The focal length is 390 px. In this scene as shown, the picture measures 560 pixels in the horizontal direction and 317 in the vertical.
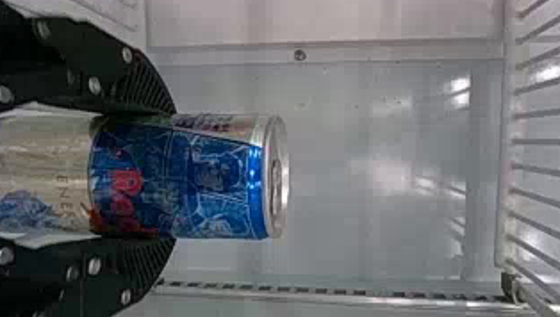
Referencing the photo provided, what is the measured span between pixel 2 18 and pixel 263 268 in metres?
0.246

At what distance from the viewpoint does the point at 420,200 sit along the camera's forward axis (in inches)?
11.35

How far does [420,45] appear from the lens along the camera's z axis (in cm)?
28.1

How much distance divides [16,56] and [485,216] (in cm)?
29.3

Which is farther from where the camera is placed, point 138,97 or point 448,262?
point 448,262

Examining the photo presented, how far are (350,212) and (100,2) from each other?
24.6 centimetres

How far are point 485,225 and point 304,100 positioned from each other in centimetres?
16.7

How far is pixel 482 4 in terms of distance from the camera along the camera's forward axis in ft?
0.889

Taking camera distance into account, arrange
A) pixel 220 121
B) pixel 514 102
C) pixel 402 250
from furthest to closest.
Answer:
pixel 402 250
pixel 514 102
pixel 220 121

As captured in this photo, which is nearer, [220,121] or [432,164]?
[220,121]

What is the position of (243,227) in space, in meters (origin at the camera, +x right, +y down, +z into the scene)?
(-0.013, 0.025, 0.142)

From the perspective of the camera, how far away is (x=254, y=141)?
141mm

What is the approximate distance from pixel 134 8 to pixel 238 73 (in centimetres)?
9.4

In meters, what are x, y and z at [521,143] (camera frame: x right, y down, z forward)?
(0.160, -0.010, 0.247)

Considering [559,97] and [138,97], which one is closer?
[138,97]

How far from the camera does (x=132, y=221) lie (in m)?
0.151

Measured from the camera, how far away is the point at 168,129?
0.151m

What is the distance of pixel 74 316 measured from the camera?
12.3 cm

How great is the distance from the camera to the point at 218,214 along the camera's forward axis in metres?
0.141

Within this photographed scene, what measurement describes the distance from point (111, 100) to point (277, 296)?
0.630 feet

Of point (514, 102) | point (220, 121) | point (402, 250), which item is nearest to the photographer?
point (220, 121)

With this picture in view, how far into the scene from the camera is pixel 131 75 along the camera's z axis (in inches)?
6.24

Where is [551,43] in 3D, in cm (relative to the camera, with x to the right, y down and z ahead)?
(18.5, -7.8, 25.5)
